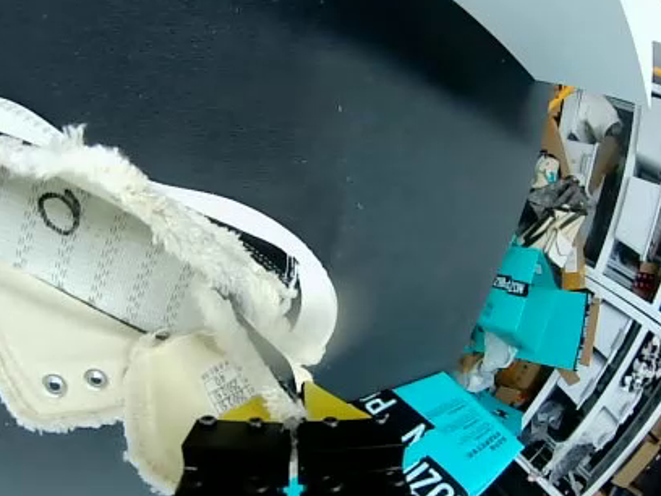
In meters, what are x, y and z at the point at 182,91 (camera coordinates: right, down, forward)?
(-0.074, -0.082, 0.150)

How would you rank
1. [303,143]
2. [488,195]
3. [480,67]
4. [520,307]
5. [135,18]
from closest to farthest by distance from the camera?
1. [135,18]
2. [303,143]
3. [480,67]
4. [488,195]
5. [520,307]

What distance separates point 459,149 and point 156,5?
0.818 feet

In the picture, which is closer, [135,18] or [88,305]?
[135,18]

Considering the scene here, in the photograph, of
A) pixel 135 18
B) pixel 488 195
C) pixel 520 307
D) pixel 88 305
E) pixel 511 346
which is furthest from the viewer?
pixel 511 346

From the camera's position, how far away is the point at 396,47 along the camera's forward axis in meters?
0.203

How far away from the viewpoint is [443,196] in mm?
283

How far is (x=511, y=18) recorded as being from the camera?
19.8cm

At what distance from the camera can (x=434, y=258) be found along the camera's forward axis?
0.311m

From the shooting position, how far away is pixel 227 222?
18.0 centimetres

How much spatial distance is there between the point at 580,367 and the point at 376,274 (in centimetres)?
196.9

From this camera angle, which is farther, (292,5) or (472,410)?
(472,410)

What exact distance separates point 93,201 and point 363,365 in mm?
274

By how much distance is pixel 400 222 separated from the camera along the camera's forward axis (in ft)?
0.881

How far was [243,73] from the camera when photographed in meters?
0.163

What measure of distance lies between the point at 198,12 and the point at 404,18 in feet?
0.457

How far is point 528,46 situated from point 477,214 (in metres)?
0.178

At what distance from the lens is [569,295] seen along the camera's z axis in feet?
4.359

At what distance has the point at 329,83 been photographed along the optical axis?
0.627ft

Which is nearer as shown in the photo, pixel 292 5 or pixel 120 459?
pixel 292 5

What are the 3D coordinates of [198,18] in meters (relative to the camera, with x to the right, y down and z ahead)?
(-0.064, -0.120, 0.137)

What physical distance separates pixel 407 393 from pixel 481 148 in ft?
0.903

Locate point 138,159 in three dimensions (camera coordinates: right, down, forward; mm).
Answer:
(-98, -47, 152)
